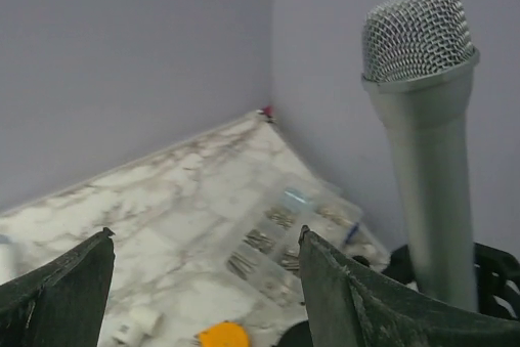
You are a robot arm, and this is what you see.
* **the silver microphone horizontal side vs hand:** Right.
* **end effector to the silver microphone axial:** 70 millimetres.
